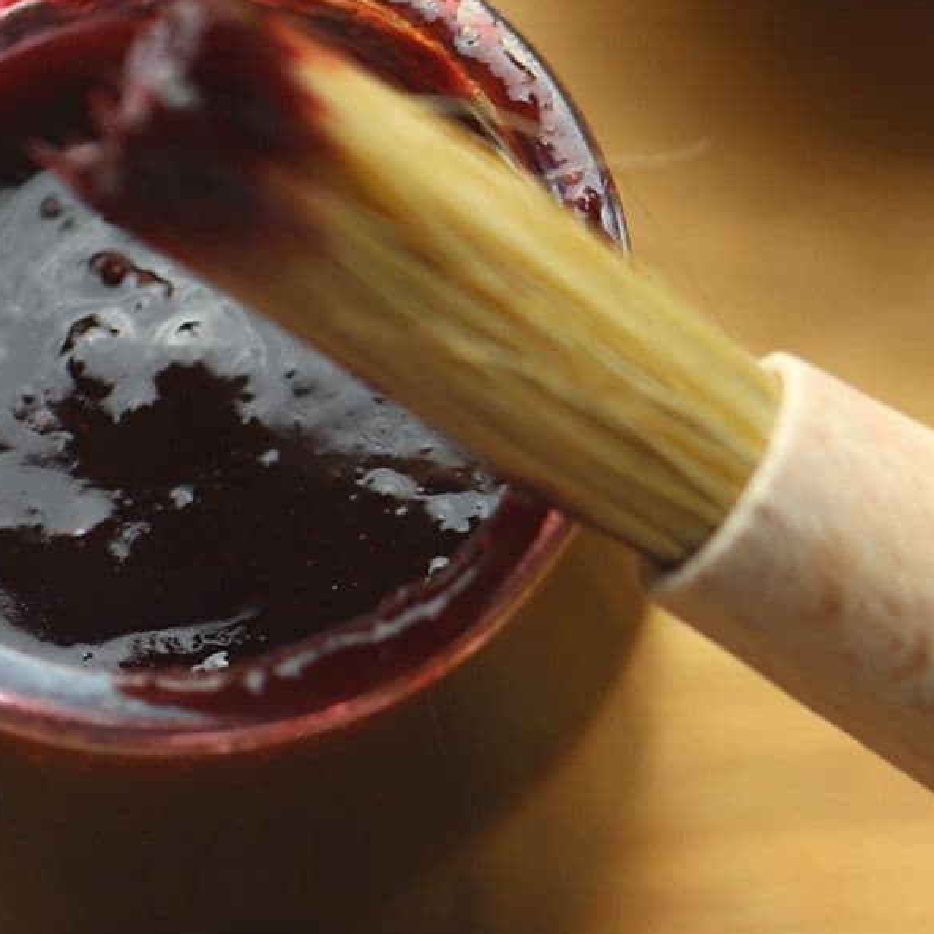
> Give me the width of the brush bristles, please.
1.4 centimetres
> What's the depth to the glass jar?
26.1 centimetres
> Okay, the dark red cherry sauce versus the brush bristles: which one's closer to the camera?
the brush bristles
